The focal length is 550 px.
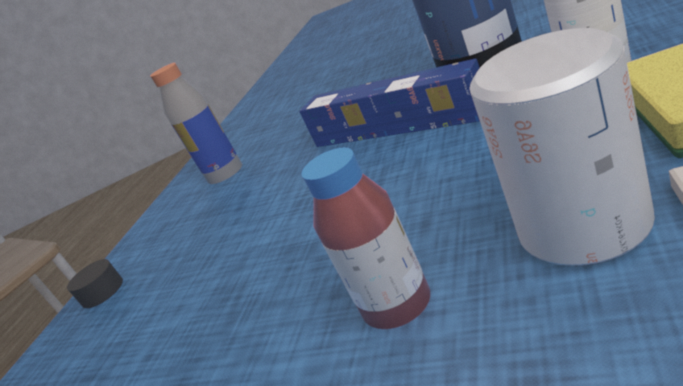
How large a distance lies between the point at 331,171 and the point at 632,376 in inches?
6.49

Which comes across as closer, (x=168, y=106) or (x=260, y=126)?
(x=168, y=106)

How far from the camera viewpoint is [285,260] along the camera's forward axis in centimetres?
43.4

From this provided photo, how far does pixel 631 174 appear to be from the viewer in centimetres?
27.5

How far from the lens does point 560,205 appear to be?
28.1 cm

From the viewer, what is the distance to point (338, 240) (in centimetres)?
29.4

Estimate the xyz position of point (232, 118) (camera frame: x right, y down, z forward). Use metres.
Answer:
(-0.165, -0.113, 0.838)

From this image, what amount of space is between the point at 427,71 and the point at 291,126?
0.745ft

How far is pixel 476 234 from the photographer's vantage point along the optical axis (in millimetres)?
364

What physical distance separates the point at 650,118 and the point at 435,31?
225 millimetres

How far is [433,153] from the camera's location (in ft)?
1.58

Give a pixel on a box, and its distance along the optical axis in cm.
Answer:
[394,105], 52.5 cm

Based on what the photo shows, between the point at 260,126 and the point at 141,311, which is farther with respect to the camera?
the point at 260,126

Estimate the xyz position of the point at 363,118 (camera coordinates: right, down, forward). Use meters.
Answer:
(0.022, -0.074, 0.550)

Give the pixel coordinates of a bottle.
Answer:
[196,125]

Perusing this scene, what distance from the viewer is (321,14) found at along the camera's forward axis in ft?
4.13

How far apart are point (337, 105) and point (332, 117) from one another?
0.02 m

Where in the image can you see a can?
(567, 145)

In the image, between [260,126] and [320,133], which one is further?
[260,126]

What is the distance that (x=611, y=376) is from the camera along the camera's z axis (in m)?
0.24
